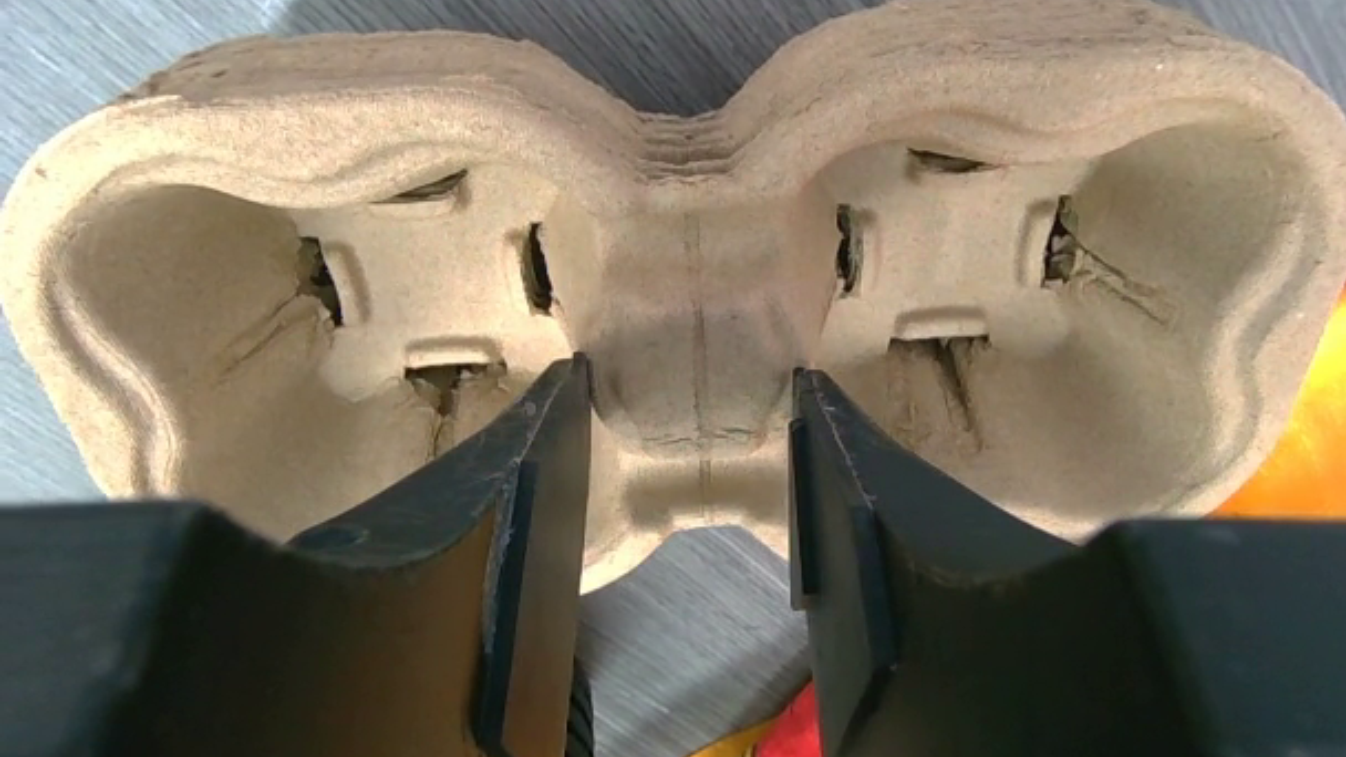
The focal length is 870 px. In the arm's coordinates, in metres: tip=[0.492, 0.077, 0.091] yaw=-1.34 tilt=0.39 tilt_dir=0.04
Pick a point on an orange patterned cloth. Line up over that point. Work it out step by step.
Orange patterned cloth: pixel (1344, 457)
Going straight down, the gripper lands at: (695, 384)
Offset right in the image ≈ 0.177 m
Offset up in the image ≈ -0.064 m
Image right, in the arm's axes = (cos(yaw), sin(yaw)) = (cos(-1.34), sin(-1.34)) = (0.229, -0.973)
Image up, in the arm's axes = (-sin(yaw), cos(yaw)) = (0.973, 0.229)
Move = offset right × image right + offset up × image up = 0.177 × (0.229, -0.973) + (-0.064) × (0.973, 0.229) = (-0.022, -0.187) m
Goal = tip + move = (0.492, 0.077) + (-0.022, -0.187) = (0.470, -0.110) m
Distance to move = √((-0.022)² + (-0.187)²) = 0.188 m
Lined up before the move (within 0.02 m)? 0.188 ≥ 0.02, so no
